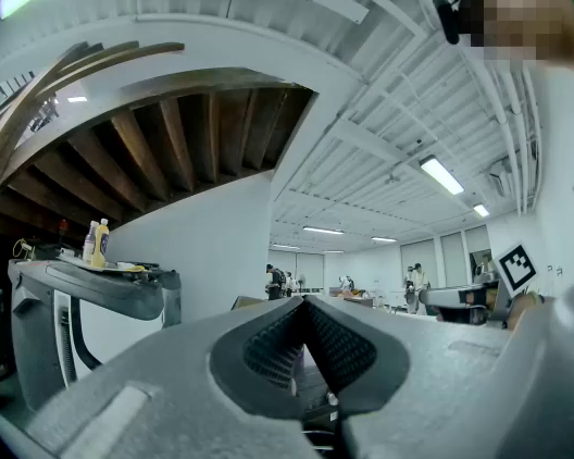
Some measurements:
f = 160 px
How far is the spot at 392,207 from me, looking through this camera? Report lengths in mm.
~3083 millimetres
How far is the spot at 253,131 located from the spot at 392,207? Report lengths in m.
~3.144 metres
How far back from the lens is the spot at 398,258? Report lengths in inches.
~174.1 inches
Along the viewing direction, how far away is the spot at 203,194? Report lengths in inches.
~70.1 inches
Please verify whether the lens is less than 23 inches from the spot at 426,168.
No
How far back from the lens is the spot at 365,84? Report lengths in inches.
~31.5 inches
